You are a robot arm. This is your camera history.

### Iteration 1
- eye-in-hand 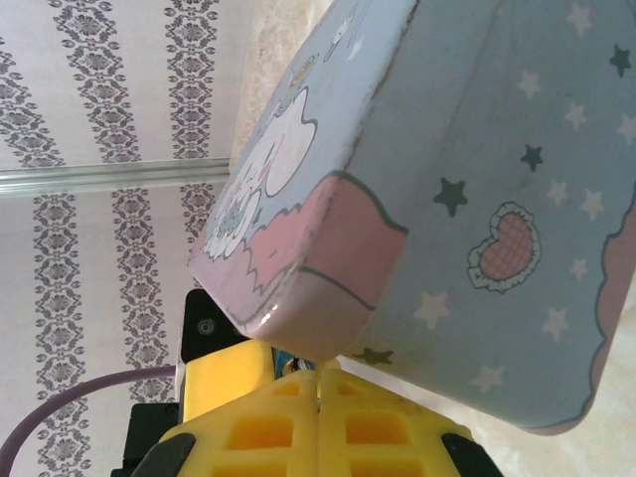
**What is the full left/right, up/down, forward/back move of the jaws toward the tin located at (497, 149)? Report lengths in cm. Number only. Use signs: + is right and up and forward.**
(3.2, 5.7, 0.3)


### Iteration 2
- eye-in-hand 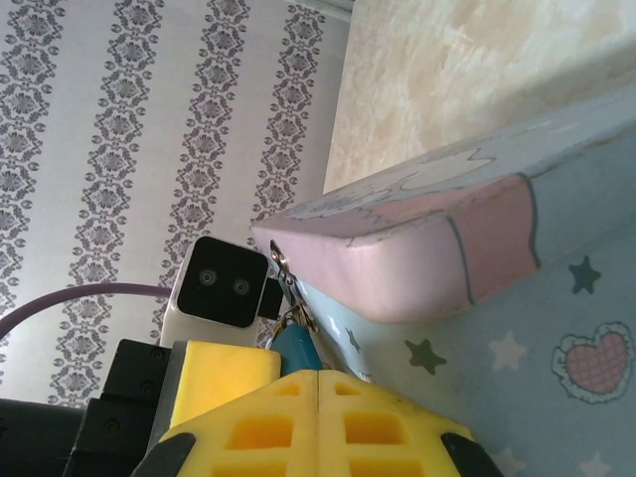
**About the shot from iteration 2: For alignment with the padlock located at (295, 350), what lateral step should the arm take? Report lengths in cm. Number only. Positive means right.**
-0.7


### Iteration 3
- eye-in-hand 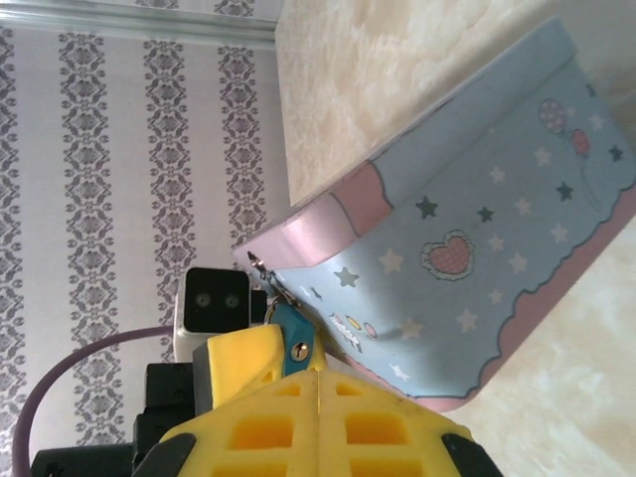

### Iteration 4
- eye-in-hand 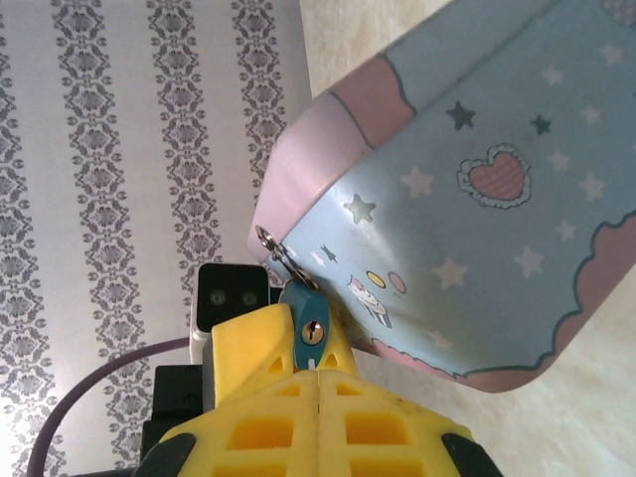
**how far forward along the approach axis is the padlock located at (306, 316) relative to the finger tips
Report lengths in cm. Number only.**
3.7


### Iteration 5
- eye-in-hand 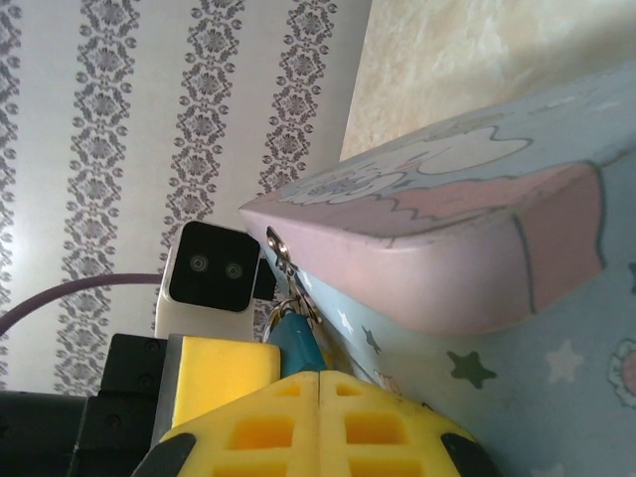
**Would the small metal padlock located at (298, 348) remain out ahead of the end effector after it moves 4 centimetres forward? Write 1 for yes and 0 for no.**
0

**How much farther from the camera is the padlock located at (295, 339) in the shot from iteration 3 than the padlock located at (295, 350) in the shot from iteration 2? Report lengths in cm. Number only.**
4.0

